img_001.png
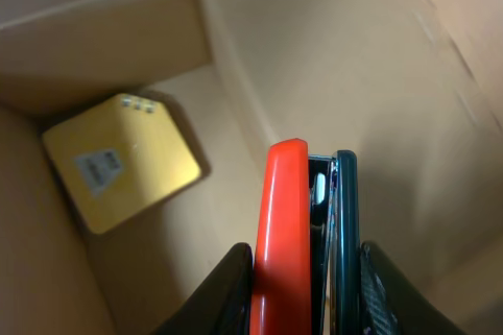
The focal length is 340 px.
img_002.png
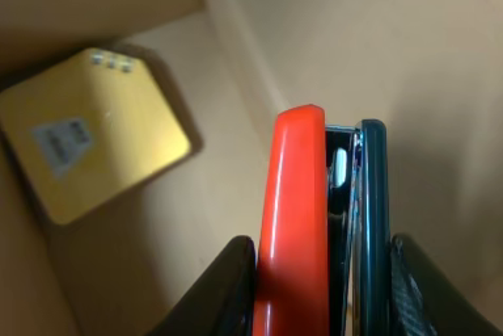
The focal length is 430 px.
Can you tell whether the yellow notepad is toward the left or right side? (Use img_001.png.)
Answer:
left
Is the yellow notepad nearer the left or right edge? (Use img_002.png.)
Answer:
left
